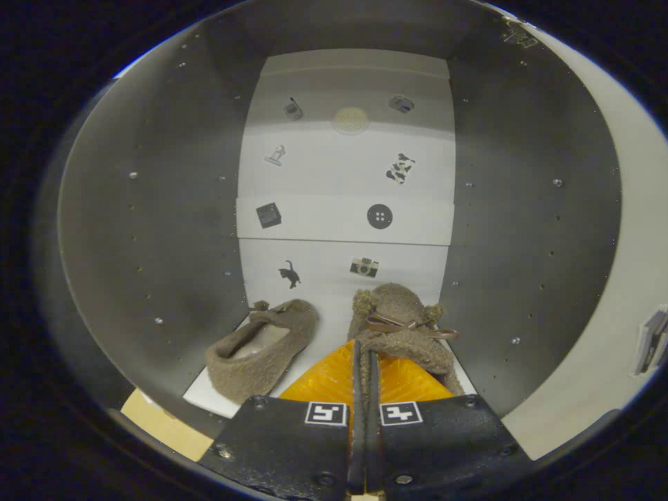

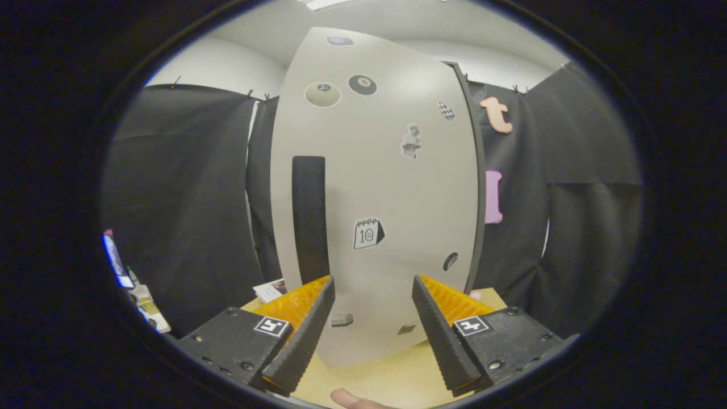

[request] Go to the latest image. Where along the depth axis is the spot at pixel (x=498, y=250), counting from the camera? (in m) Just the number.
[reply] 0.79
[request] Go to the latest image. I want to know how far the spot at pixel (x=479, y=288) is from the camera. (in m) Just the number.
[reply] 0.83
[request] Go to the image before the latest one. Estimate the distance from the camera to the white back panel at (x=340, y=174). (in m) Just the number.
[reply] 0.31
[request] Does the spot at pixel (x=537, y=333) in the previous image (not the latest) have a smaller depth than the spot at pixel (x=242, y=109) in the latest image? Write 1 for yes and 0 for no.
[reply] 1
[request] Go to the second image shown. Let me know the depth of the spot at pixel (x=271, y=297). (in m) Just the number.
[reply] 0.56
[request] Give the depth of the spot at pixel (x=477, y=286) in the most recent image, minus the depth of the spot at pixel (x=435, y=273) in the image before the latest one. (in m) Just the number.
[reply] 0.50
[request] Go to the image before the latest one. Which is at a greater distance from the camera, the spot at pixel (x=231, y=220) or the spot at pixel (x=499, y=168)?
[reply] spot at pixel (x=231, y=220)
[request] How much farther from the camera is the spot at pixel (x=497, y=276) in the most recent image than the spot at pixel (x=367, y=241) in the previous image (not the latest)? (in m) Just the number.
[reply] 0.47
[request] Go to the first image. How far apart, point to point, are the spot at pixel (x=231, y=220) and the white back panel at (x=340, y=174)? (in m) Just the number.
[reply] 0.18
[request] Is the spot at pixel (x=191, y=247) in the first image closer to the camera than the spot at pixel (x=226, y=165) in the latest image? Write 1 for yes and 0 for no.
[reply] 1
